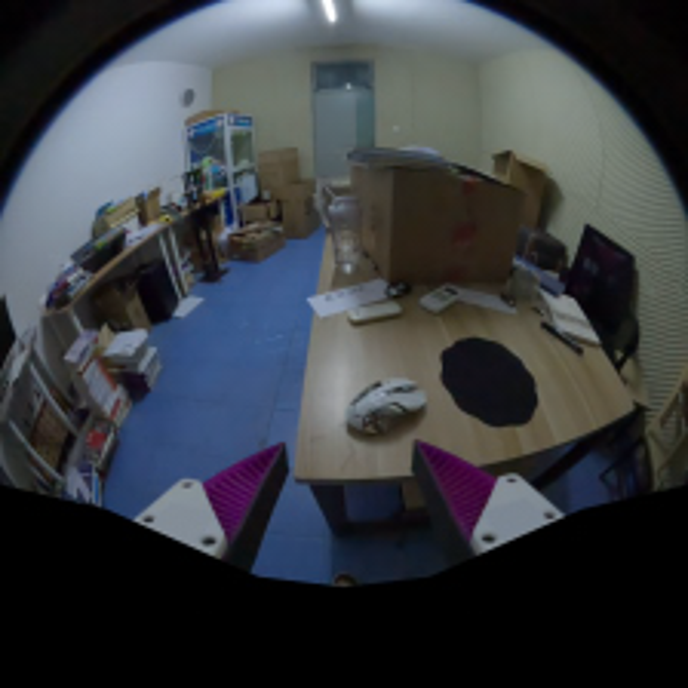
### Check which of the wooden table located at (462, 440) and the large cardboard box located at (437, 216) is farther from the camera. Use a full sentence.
Checking the wooden table located at (462, 440) against the large cardboard box located at (437, 216), the farther from the camera turns out to be the large cardboard box.

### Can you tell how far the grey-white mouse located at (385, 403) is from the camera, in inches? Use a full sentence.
The grey-white mouse located at (385, 403) lies at roughly 14.4 in from the camera.

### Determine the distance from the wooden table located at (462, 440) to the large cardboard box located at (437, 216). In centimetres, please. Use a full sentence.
A straight line from the wooden table located at (462, 440) to the large cardboard box located at (437, 216) would be 50.5 cm long.

